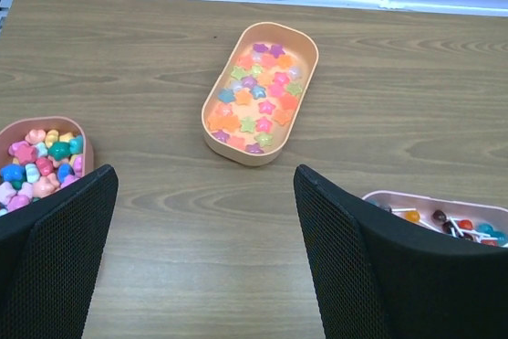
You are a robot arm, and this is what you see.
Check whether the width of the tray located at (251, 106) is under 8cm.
no
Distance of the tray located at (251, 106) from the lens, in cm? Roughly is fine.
~46cm
